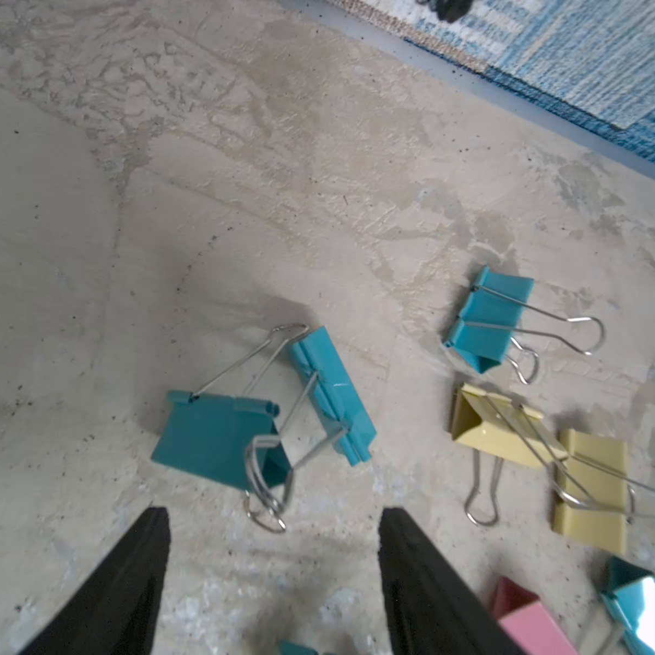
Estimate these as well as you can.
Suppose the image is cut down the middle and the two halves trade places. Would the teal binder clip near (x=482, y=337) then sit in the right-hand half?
no
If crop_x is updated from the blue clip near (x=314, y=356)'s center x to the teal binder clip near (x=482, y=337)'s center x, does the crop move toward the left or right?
right
